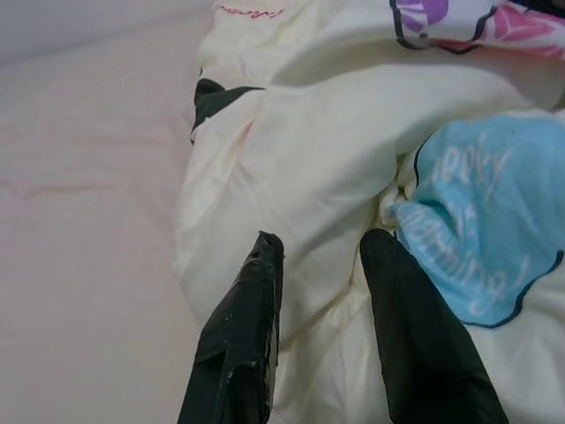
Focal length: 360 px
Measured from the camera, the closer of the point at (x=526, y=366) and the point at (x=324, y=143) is the point at (x=526, y=366).
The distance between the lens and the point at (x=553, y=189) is 9.2 cm.
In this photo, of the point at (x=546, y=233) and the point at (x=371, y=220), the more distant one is the point at (x=371, y=220).
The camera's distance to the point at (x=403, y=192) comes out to 14.3 cm.
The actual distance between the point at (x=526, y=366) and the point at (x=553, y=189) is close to 4.6 cm.
